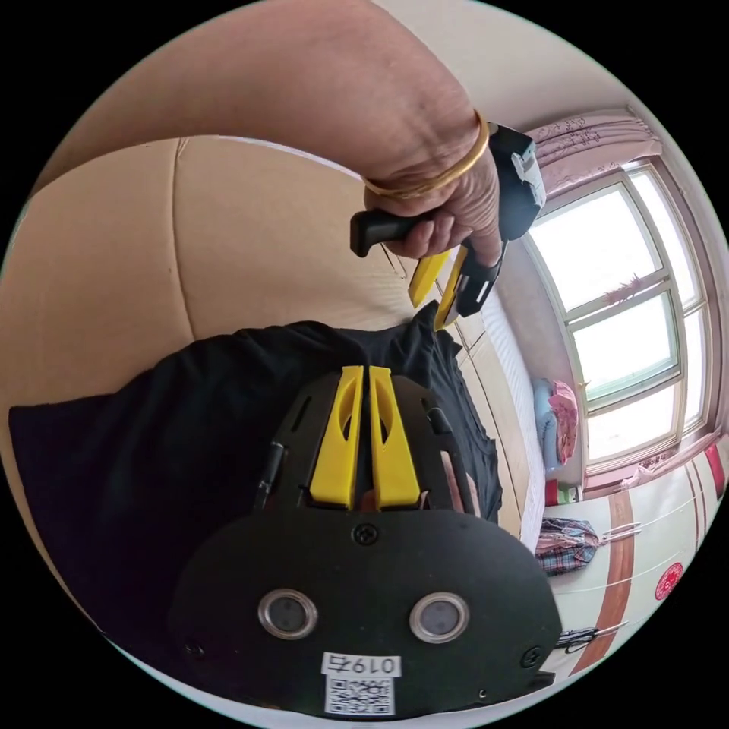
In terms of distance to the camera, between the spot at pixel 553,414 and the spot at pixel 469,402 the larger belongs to the spot at pixel 553,414.
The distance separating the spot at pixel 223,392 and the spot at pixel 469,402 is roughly 45 cm.
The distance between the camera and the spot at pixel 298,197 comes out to 26 cm.
